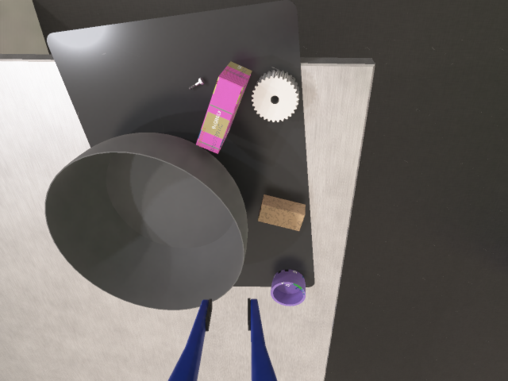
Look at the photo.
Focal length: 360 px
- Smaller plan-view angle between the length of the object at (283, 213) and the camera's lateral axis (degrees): 11
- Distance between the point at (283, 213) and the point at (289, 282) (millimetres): 114
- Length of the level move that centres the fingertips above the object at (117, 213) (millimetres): 181
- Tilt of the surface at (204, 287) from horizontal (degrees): 85
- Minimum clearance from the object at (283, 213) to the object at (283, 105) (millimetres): 105
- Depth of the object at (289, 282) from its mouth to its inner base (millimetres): 19
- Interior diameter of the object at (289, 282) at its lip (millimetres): 42
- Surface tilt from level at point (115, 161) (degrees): 2
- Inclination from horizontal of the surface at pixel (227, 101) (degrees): 0
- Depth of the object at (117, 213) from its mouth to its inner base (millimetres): 89
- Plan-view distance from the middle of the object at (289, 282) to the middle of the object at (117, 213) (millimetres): 209
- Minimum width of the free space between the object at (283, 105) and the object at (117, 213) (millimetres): 68
